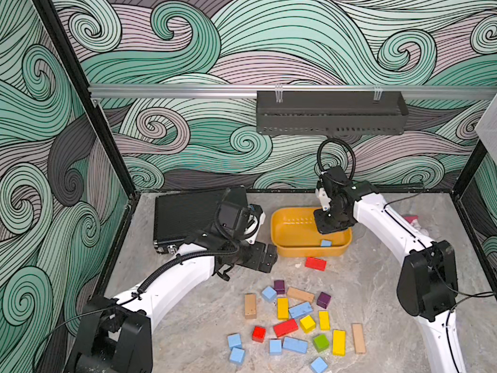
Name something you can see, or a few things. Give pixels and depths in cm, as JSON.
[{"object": "blue cube", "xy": [237, 355], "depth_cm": 84.0}, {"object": "yellow block small upright", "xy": [324, 316], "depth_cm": 92.4}, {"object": "purple cube", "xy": [323, 299], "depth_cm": 94.7}, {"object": "green cube", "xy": [321, 342], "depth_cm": 87.1}, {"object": "red long block", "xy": [289, 326], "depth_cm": 91.1}, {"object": "yellow cube", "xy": [308, 324], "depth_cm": 89.6}]
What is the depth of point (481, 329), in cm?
91.3
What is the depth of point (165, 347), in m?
0.878
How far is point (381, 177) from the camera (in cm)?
124.1
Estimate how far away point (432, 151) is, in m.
1.169
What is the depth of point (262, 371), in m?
0.842
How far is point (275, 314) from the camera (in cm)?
93.5
